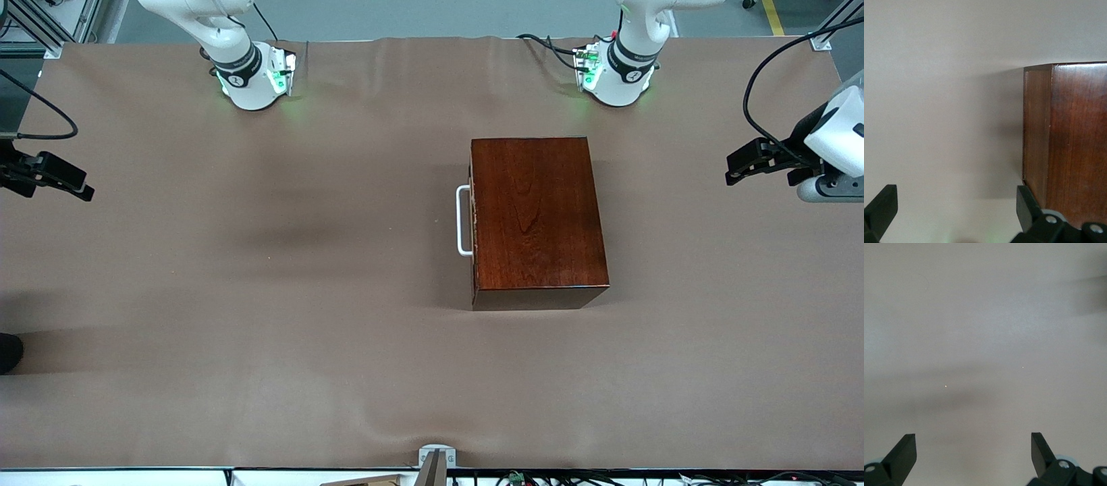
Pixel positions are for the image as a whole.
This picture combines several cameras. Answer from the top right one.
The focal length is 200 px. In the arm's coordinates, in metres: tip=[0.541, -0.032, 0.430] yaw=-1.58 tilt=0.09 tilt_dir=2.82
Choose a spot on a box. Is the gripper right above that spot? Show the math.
Box: pixel (1083, 144)
Spot straight below the gripper: (970, 113)
Error right in the picture ~ 0.222 m
Error up in the picture ~ -0.030 m
Picture right, in the arm's axes = (cos(yaw), sin(yaw)) = (cos(-1.58), sin(-1.58)) = (-0.009, -1.000)
Picture up, in the arm's axes = (-sin(yaw), cos(yaw)) = (1.000, -0.009)
Move = error right * picture right + error up * picture up = 0.222 * (-0.009, -1.000) + (-0.030) * (1.000, -0.009) = (-0.032, -0.222) m
New position = tip + move = (0.541, -0.032) + (-0.032, -0.222) = (0.509, -0.254) m
Distance to move = sqrt((-0.032)**2 + (-0.222)**2) = 0.224 m
Lined up (within 0.02 m)? 0.224 >= 0.02, so no
